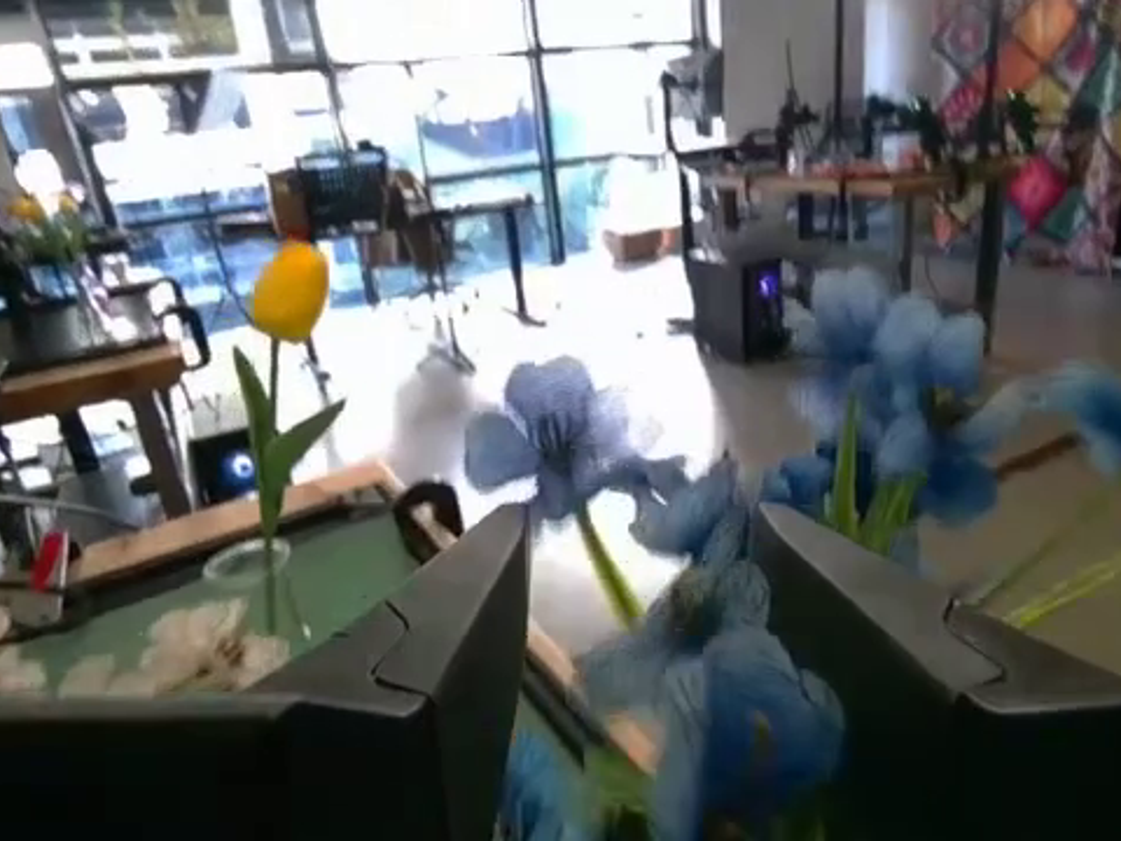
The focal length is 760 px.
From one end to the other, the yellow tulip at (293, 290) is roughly 0.045 metres.
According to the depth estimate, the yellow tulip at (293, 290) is 0.341 metres from the camera.
